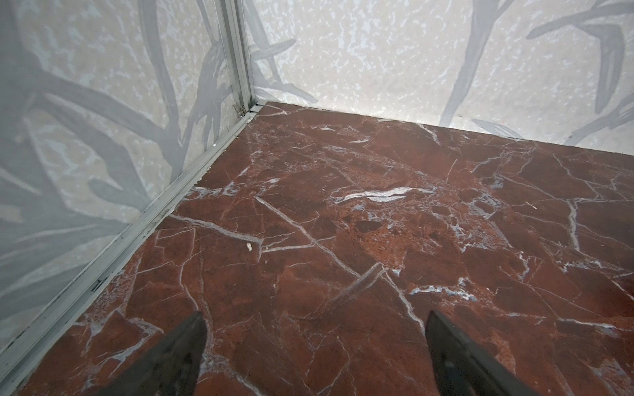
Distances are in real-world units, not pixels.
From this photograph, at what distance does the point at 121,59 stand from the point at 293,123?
0.219 m

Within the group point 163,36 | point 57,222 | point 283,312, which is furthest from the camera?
point 163,36

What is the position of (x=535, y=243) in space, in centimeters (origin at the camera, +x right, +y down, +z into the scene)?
(22.4, 4.4, 22.7)

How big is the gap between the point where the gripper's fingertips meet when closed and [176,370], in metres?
0.051

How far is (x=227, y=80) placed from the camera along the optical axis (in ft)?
1.367

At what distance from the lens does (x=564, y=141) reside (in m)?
0.382

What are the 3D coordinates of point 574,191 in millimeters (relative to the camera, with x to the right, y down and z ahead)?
(329, -7, 282)

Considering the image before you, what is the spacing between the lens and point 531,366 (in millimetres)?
156

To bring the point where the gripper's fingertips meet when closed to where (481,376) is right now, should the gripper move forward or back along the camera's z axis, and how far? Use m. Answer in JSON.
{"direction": "back", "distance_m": 0.031}

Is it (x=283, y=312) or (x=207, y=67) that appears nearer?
(x=283, y=312)

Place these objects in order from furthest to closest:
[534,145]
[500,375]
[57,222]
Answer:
[534,145]
[57,222]
[500,375]

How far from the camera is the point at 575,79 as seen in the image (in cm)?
32.9

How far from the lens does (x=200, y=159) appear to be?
378 millimetres

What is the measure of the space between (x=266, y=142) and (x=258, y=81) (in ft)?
0.619

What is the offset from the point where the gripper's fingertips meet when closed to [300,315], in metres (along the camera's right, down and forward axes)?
(-0.011, 0.035, 0.079)

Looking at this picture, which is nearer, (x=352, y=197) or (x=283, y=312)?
(x=283, y=312)

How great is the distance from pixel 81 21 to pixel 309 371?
1.120 ft

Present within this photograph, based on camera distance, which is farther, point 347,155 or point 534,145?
point 534,145

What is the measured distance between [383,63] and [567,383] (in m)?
0.404

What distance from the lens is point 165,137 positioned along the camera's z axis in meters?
0.312

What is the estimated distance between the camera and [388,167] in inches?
11.86

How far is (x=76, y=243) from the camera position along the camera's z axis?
23.0 cm

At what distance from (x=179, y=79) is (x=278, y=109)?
0.503 feet

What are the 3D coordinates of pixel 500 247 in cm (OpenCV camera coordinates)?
(18.4, 4.7, 22.2)

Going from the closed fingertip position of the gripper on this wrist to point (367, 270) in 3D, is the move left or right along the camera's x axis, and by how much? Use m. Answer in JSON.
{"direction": "right", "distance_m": 0.047}

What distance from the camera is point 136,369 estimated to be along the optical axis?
0.064 meters

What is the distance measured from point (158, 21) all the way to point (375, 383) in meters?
0.413
